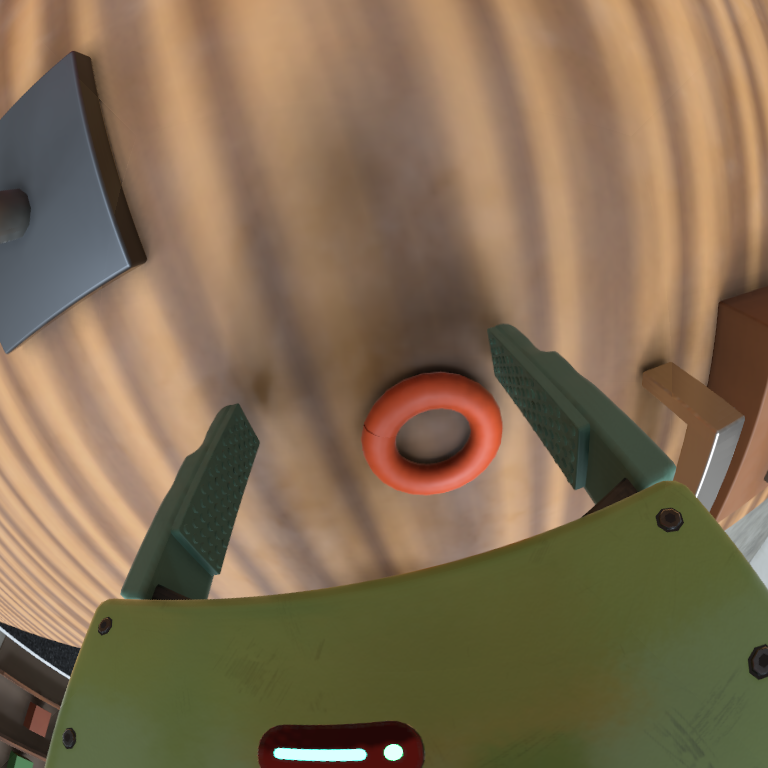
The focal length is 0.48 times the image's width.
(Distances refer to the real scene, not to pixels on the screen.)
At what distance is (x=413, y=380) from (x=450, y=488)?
0.061 meters

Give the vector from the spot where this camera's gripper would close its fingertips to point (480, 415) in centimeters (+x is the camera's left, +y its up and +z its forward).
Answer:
(-4.9, -1.2, 1.0)

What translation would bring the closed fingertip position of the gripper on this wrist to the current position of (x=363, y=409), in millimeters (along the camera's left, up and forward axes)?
(2, -9, 21)

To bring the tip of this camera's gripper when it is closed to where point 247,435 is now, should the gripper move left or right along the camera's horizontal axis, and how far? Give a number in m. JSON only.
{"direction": "left", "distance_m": 0.049}

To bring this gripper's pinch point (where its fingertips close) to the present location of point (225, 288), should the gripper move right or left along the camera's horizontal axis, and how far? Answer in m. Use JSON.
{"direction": "left", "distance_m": 0.057}

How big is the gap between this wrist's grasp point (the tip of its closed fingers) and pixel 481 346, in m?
0.055

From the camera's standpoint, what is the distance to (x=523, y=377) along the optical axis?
10.9 centimetres

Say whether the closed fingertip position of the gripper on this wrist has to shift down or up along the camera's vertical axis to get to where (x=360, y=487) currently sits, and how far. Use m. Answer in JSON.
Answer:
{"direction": "down", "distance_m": 0.053}

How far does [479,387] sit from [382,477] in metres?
0.062

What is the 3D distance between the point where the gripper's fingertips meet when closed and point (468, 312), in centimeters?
5.4

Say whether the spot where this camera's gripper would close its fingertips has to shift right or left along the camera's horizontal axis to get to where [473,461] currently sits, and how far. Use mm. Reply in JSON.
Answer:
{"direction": "right", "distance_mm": 50}

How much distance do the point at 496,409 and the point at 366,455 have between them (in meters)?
0.062

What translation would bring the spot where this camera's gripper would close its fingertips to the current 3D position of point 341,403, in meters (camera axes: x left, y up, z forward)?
(0.012, -0.007, 0.019)

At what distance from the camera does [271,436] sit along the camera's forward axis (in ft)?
0.560

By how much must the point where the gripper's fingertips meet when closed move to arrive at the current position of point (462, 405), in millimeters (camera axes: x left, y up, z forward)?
(-41, -7, 7)

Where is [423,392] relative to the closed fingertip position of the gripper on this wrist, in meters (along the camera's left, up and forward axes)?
(-0.024, -0.001, 0.004)

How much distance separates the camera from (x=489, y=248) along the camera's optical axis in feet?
0.449

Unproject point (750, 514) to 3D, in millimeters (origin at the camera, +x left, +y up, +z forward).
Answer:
(-3450, -1228, 2047)

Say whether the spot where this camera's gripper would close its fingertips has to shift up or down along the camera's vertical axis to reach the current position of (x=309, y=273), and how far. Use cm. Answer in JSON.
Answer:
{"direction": "up", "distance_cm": 4.5}

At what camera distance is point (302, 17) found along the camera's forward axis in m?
0.087
